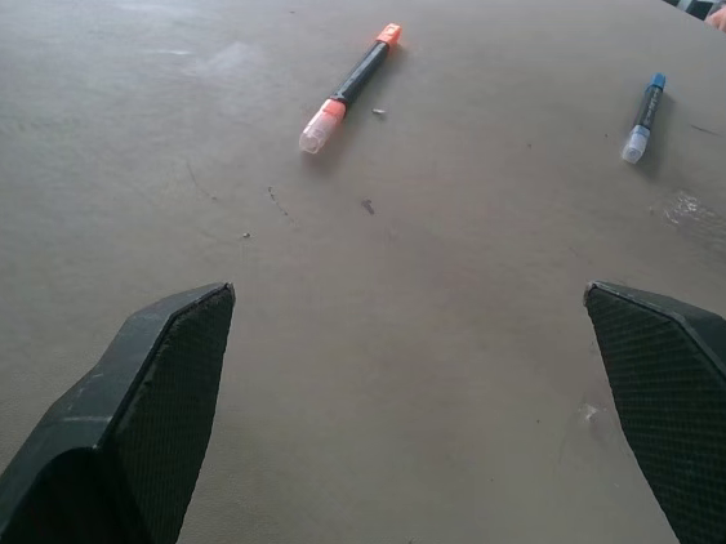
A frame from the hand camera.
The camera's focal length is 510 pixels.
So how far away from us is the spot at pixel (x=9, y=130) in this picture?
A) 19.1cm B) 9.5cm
A) 19.1cm
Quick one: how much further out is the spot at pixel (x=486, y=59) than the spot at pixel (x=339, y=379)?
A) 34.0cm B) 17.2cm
B) 17.2cm
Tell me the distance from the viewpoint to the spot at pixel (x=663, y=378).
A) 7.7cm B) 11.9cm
A) 7.7cm
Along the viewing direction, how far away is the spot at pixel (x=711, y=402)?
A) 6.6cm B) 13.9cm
A) 6.6cm
